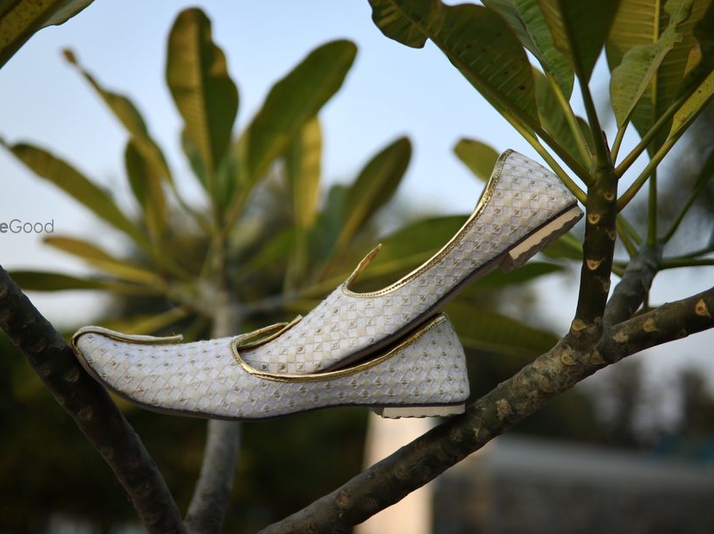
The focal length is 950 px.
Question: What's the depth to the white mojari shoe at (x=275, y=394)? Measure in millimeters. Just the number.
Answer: 687

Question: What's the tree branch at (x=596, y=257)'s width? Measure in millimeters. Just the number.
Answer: 20

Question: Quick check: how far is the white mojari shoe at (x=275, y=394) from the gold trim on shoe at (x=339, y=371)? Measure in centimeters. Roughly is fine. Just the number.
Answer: 5

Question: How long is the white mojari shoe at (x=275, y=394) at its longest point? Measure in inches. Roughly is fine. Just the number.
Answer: 11

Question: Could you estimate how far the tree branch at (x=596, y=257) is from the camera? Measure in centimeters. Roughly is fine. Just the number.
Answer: 66

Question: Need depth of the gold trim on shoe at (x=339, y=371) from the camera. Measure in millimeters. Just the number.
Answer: 690

